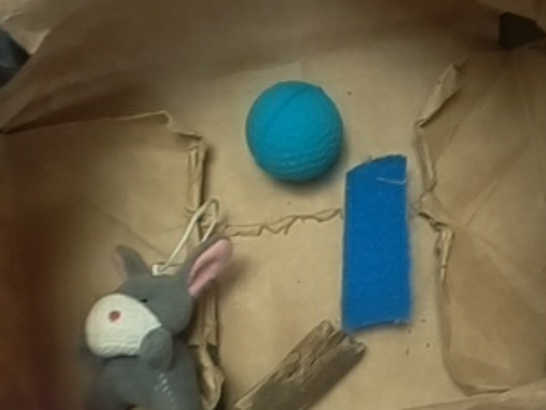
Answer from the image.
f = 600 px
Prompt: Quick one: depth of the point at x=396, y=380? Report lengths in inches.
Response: 10.2in

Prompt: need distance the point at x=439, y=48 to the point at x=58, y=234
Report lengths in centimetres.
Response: 19.4cm

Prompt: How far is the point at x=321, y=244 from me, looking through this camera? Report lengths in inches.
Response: 10.8in

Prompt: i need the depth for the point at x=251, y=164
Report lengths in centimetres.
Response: 28.0cm

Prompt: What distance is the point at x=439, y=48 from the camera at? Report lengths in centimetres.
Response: 27.9cm

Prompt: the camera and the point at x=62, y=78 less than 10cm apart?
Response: no

